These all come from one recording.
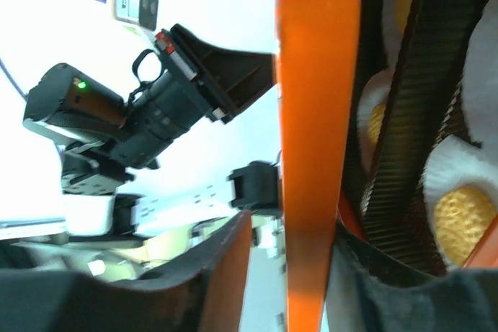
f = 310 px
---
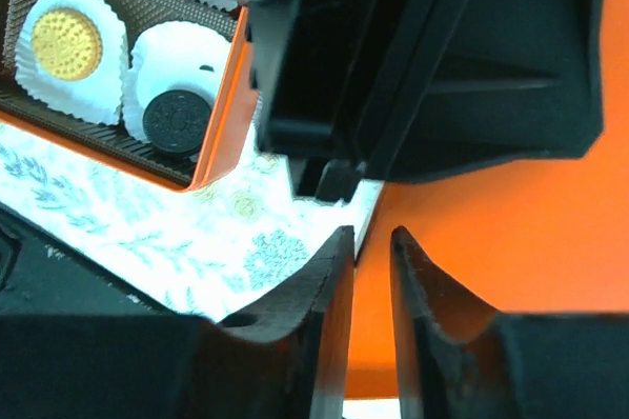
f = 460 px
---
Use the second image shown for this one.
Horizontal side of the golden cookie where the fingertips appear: right
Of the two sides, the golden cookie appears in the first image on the right.
